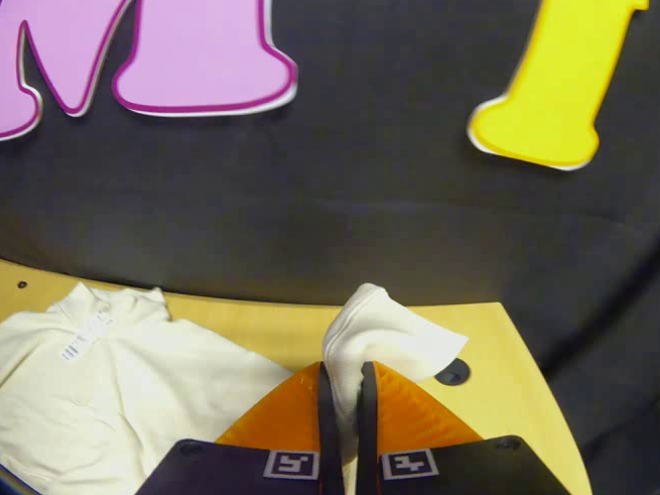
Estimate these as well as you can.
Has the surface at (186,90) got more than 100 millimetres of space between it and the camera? Yes.
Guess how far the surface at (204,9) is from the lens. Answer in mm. Approx. 160 millimetres.
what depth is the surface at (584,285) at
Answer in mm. Approx. 428 millimetres.
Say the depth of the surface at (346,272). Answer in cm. Approx. 40.6 centimetres.
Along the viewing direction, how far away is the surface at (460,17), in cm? Approx. 17.6 centimetres.
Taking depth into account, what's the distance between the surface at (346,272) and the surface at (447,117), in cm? Approx. 24.3 centimetres.
